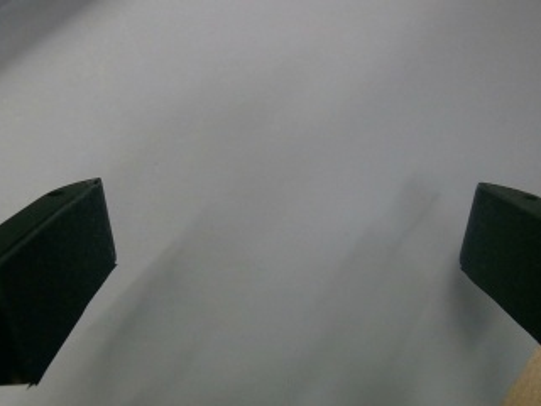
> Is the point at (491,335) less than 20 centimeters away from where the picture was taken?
yes
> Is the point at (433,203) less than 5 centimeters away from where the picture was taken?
no
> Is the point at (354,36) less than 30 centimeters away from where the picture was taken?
yes
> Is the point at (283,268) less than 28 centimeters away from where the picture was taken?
yes
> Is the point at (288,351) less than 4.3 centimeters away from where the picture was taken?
no
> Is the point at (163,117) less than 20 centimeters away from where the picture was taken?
yes
